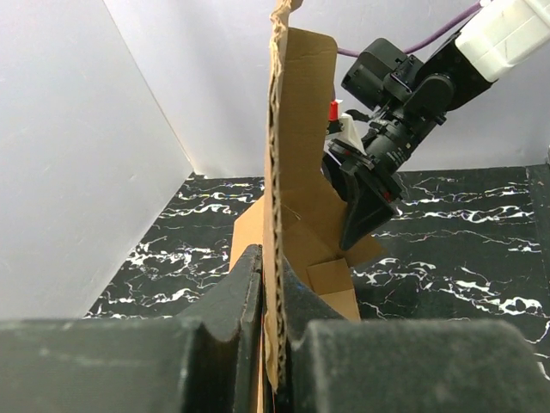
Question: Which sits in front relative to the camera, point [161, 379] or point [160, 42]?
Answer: point [161, 379]

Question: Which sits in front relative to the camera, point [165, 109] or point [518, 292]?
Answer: point [518, 292]

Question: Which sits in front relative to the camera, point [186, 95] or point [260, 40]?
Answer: point [260, 40]

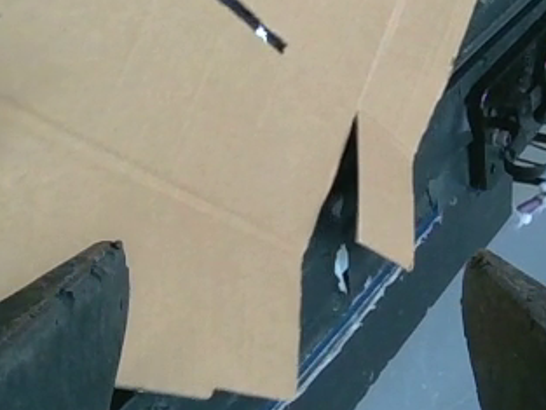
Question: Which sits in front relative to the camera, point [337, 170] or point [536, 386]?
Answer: point [536, 386]

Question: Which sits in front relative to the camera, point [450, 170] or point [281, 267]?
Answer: point [281, 267]

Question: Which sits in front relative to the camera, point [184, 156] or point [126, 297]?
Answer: point [126, 297]

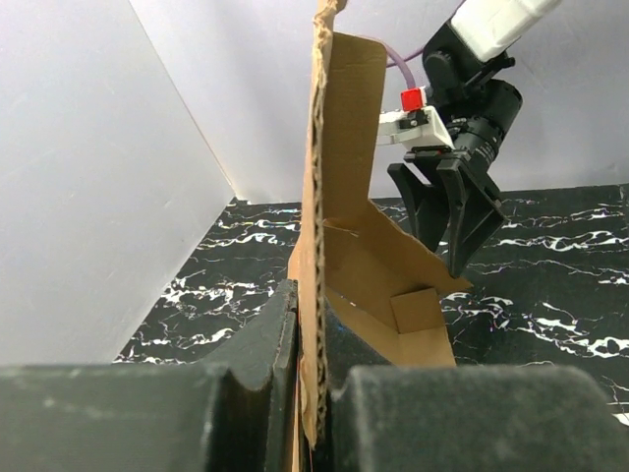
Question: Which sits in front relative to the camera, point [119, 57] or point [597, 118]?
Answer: point [597, 118]

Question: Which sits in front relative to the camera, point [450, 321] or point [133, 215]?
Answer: point [450, 321]

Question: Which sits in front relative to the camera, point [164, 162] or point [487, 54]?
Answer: point [487, 54]

